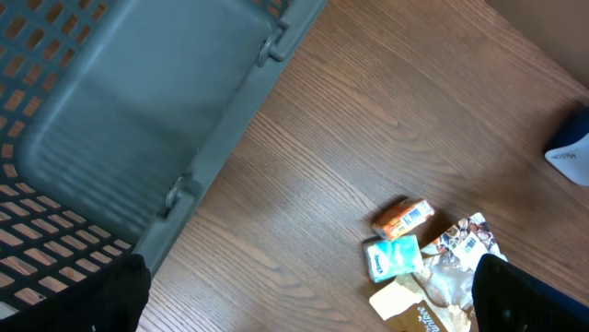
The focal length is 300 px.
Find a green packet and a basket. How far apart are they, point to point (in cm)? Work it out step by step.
Green packet: at (393, 256), depth ≈ 42.5 cm
Basket: at (138, 79), depth ≈ 40.7 cm
Difference across the image ≈ 43.2 cm
Depth difference = 42.5 - 40.7 = 1.8 cm
Straight-line distance = √(difference across the image² + depth difference²) = √(43.2² + 1.8²) = 43.2 cm
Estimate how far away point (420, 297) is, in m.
0.413
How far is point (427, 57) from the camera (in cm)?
47.4
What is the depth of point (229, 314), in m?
0.431
